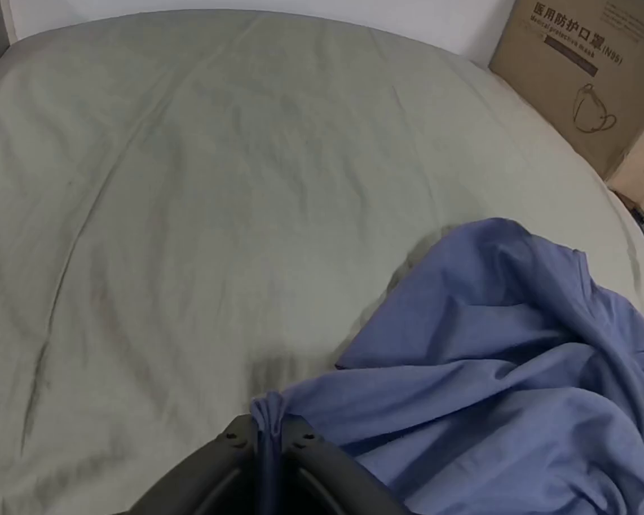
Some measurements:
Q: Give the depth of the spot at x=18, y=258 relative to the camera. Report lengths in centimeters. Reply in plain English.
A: Maybe 14.7 cm.
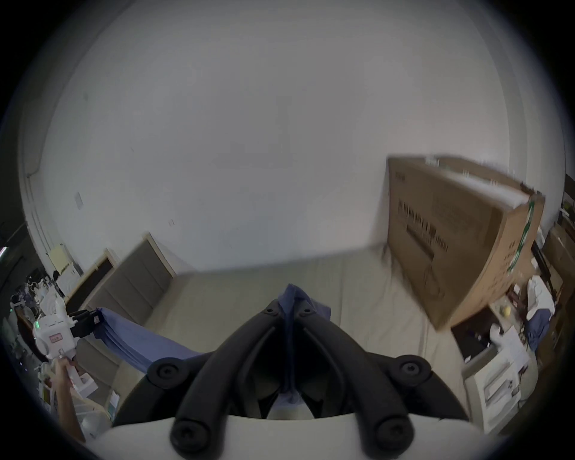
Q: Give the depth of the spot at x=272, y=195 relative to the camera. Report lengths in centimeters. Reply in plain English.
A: Maybe 80.2 cm.
